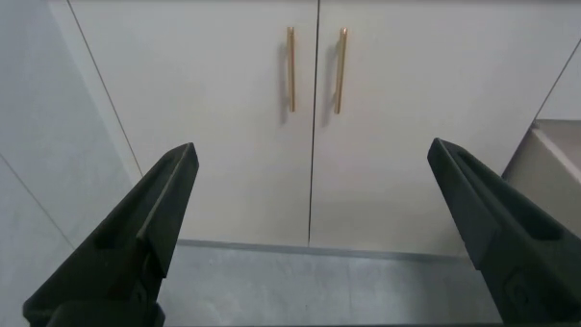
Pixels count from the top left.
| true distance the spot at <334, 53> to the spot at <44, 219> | 553 millimeters |
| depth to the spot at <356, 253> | 989 millimeters |
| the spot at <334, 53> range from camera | 515 millimeters |
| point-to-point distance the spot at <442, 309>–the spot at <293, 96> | 743 millimeters |
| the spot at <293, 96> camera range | 549 millimeters |
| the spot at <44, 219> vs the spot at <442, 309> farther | the spot at <442, 309> |
